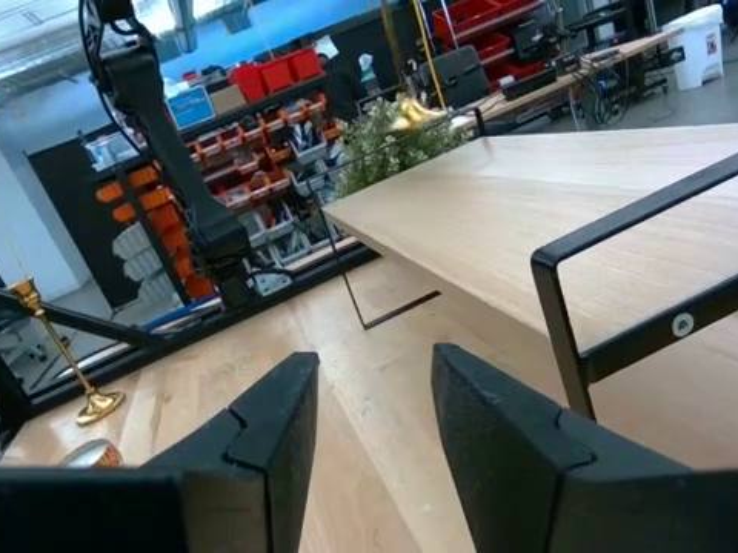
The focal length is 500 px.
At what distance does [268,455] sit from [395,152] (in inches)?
23.46

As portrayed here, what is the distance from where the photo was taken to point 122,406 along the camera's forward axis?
0.611 meters

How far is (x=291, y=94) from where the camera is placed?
7.330 feet

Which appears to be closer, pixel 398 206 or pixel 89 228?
pixel 398 206

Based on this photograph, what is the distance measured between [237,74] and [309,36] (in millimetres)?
2601

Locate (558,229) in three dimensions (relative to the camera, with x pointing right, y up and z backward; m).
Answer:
(0.093, 0.023, -0.253)

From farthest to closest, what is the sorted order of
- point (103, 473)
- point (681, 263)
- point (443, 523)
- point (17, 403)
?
point (17, 403) → point (443, 523) → point (681, 263) → point (103, 473)

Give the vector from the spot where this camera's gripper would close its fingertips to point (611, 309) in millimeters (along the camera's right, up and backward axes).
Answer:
(80, 7, -64)

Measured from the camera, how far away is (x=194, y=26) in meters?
4.174

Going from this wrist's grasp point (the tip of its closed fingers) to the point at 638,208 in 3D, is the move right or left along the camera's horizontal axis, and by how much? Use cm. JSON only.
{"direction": "right", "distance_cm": 7.7}

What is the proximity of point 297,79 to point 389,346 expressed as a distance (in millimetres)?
2029

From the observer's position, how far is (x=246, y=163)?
2.295 metres

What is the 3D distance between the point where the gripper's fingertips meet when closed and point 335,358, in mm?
432

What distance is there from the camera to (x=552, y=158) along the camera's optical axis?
1.241 ft

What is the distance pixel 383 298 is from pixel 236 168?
1.845 metres

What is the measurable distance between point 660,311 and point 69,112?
5.349 metres

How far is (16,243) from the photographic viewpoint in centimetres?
436.6

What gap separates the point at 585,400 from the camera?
0.158 metres

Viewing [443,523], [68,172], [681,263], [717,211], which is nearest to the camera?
[681,263]

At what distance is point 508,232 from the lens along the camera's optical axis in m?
0.274

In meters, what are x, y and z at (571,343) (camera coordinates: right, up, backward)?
(0.060, -0.020, -0.153)

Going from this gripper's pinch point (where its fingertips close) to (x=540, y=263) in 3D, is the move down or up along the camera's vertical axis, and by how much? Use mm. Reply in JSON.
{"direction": "up", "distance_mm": 22}

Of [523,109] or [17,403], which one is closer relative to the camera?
[17,403]

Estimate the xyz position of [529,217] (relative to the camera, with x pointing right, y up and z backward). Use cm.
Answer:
(8.9, 3.3, -28.4)

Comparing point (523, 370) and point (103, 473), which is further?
point (523, 370)

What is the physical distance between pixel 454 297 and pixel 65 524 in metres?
0.221

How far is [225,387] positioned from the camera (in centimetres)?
56.0
